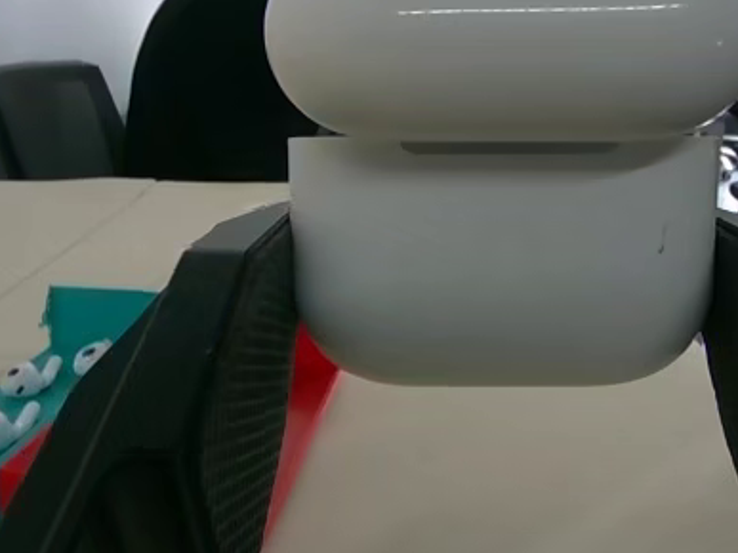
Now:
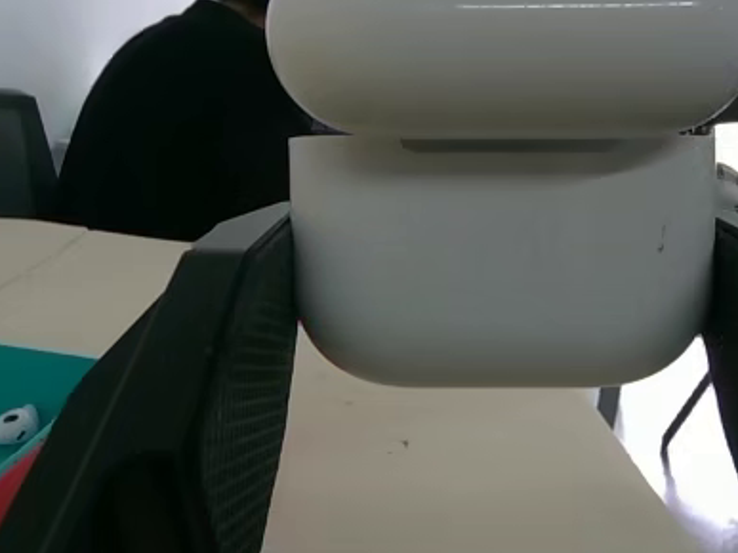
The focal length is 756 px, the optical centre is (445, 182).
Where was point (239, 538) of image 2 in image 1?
on the gripper
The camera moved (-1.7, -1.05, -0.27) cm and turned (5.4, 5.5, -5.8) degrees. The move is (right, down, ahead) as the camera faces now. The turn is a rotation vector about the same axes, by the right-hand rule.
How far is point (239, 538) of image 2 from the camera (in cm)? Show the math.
Same point in image 1: it moves with the camera, so can't triangulate
Depth ≈ 6.9 cm
